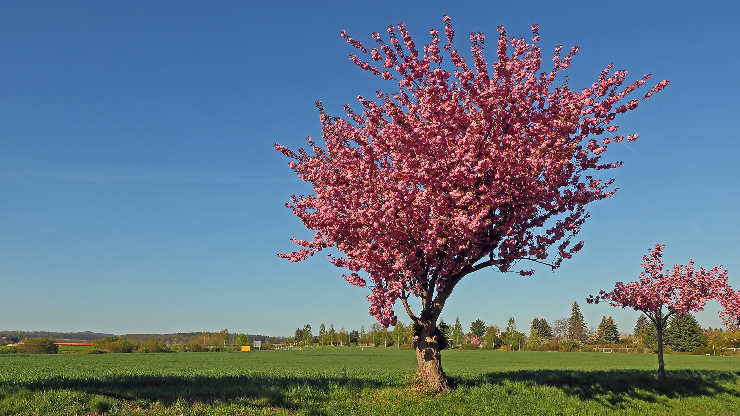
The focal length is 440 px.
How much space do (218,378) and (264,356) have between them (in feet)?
182

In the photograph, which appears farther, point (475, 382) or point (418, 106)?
point (475, 382)

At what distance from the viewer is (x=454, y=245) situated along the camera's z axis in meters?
12.7

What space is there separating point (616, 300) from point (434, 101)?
675 inches

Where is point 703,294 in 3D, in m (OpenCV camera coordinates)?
(17.41, 4.51, 22.80)

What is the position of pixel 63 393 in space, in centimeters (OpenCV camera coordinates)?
(-658, 397, 938)

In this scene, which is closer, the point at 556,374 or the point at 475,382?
the point at 475,382

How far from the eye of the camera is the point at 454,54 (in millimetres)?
12047

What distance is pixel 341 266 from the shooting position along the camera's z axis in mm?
14000

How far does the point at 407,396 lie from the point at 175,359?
4984 cm

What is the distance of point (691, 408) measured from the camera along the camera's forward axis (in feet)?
53.3

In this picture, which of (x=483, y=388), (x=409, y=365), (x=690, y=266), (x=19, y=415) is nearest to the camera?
(x=19, y=415)

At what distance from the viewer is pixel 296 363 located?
4794cm

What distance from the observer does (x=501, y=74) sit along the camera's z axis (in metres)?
11.6

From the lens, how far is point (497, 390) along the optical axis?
14586mm

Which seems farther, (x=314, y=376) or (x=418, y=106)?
(x=314, y=376)

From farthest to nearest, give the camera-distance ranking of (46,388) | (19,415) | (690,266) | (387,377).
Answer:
1. (690,266)
2. (387,377)
3. (46,388)
4. (19,415)

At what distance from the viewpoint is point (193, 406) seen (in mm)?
9586

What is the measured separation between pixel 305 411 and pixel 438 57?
9.55 metres

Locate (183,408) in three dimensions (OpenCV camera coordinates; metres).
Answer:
(-3.98, 4.27, 9.31)

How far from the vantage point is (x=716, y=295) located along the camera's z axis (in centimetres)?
2345

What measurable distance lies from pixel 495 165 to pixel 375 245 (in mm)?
4237

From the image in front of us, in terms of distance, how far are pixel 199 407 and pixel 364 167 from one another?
728 cm
